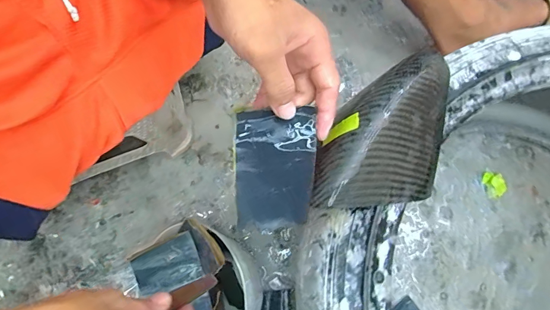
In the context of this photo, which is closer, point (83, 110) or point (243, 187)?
point (243, 187)

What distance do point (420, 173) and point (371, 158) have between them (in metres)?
0.063

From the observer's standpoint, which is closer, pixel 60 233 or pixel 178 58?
pixel 178 58

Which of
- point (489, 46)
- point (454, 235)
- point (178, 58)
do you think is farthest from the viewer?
point (454, 235)

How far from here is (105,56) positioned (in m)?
0.384

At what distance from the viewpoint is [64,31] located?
1.094 feet

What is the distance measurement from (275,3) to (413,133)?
173mm

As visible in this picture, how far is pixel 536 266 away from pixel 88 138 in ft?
2.121

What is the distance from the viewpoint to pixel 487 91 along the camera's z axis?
0.383 meters

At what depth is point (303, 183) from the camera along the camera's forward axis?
1.087 ft

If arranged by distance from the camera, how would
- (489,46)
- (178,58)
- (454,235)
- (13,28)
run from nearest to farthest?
(13,28)
(489,46)
(178,58)
(454,235)

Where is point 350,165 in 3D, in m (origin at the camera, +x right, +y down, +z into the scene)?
(0.067, 0.010, 0.328)

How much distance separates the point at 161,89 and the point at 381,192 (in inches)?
11.67

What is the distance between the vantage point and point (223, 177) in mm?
605

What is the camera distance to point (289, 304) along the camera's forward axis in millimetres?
544

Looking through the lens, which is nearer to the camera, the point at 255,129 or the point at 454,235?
the point at 255,129

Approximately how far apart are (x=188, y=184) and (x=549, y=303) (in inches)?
22.50

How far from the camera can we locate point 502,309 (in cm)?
54.4

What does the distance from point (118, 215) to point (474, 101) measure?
1.680 ft

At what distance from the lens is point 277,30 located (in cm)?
27.2

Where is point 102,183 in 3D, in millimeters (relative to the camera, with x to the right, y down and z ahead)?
(-273, 46, 584)

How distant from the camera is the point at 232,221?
578mm

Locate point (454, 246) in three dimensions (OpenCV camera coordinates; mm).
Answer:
(275, 141, 564)
